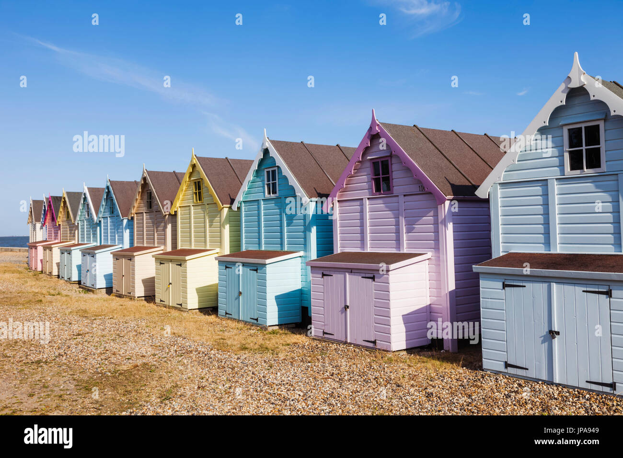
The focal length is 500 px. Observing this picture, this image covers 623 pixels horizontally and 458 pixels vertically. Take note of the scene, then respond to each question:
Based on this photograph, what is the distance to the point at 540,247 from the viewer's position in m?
11.5

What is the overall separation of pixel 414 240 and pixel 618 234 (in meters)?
5.25

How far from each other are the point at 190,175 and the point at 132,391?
49.2ft

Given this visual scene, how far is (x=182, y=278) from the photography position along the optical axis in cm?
2212

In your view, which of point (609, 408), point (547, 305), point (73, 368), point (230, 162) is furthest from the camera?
point (230, 162)

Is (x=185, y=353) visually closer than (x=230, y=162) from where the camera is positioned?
Yes

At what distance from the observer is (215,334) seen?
16.7m

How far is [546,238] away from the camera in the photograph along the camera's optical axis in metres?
11.4

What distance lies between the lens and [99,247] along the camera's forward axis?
31.9 m

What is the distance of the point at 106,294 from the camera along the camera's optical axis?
97.0 ft

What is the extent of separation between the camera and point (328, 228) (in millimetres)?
18125

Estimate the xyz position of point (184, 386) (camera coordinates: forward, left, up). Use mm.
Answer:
(10836, 2735, -3407)

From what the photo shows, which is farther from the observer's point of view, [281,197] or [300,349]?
[281,197]

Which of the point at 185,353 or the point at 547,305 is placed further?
the point at 185,353

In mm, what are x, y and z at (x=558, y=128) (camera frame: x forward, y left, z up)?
(11141, -5469, 2227)

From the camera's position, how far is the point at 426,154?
15.0 meters

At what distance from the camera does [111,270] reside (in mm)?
31078

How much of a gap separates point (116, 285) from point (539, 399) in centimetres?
2442

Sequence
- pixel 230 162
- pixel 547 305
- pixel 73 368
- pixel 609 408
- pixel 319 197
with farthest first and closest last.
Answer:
pixel 230 162 > pixel 319 197 > pixel 73 368 > pixel 547 305 > pixel 609 408

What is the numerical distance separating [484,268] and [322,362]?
181 inches

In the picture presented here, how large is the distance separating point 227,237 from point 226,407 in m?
13.2

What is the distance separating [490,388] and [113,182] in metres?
28.4

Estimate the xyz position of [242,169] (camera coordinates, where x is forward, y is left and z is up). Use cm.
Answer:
(2433, 333, 289)
